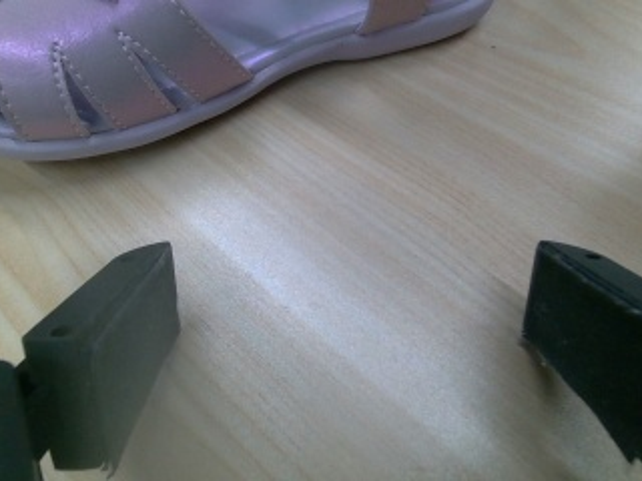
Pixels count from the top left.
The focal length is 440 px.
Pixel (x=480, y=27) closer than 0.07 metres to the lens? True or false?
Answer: false
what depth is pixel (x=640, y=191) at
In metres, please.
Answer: about 0.121 metres
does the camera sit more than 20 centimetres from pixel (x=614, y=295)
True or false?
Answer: false
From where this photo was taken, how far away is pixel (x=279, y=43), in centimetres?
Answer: about 12.8 centimetres
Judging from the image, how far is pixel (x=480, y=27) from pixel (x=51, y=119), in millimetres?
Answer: about 140 millimetres
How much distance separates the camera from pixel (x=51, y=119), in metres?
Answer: about 0.106 metres
